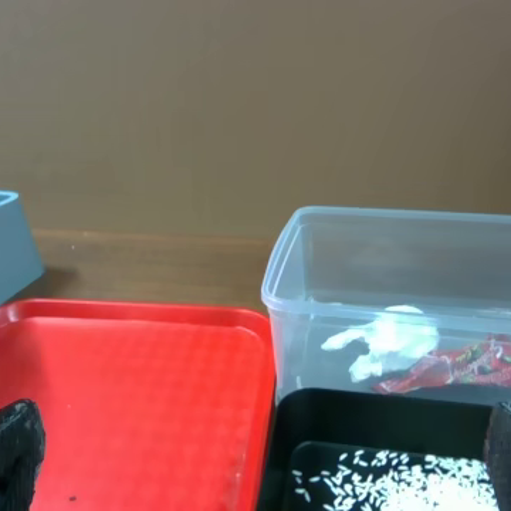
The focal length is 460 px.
Q: The red wrapper closer than 600 mm to the fingertips? Answer yes or no.
A: Yes.
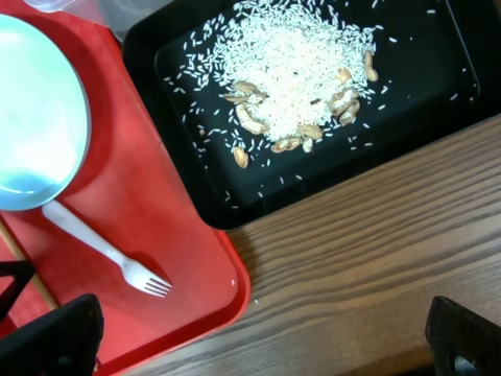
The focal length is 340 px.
Q: The fork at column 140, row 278 closer than 200 mm to the fingertips? Answer yes or no.
A: No.
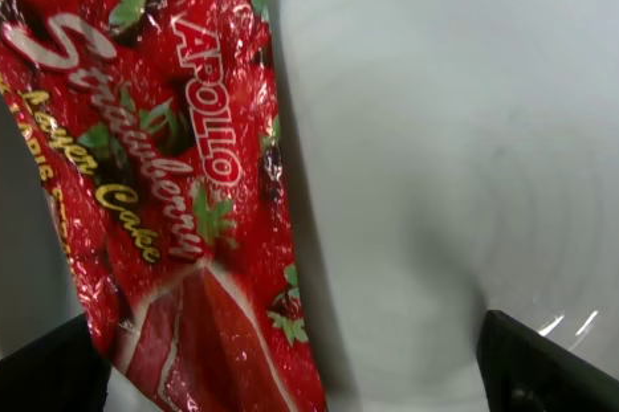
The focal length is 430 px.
Q: The red wrapper closer than 100 mm to the fingertips? Answer yes or no.
A: Yes.
